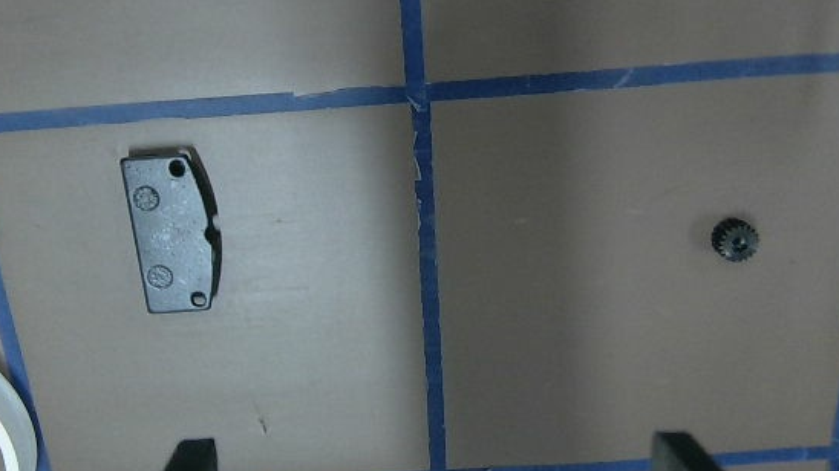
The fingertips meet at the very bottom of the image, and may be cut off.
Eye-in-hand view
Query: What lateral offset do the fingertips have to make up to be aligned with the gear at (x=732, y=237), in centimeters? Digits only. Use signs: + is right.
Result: 17.5
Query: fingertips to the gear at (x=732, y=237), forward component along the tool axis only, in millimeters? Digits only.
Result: 219
